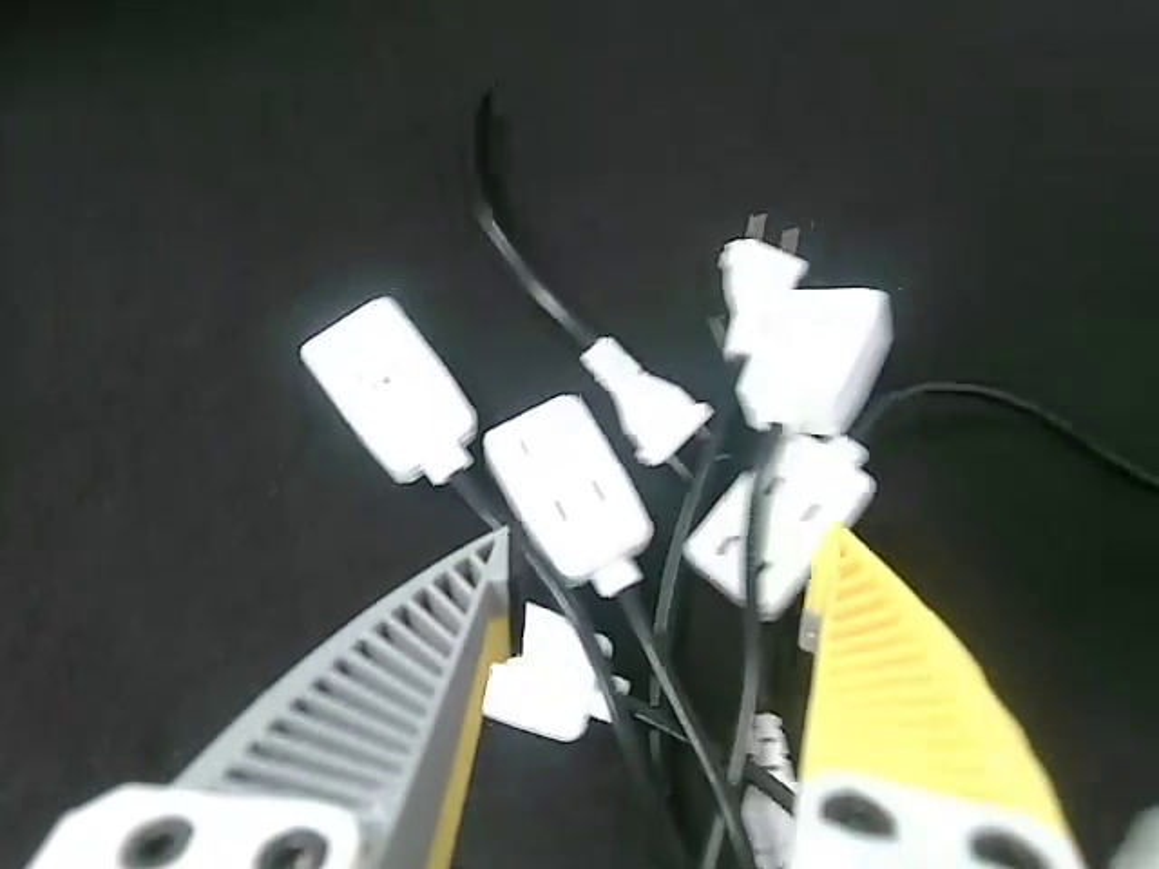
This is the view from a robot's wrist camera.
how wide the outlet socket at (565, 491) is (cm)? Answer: I'd estimate 3.2 centimeters.
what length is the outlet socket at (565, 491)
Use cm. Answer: I'd say 5.6 centimeters.
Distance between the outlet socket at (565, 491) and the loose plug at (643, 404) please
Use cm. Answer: About 3.7 centimeters.
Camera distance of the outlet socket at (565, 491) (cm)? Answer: Maybe 22.2 centimeters.
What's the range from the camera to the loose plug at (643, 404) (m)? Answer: I'd estimate 0.238 meters.
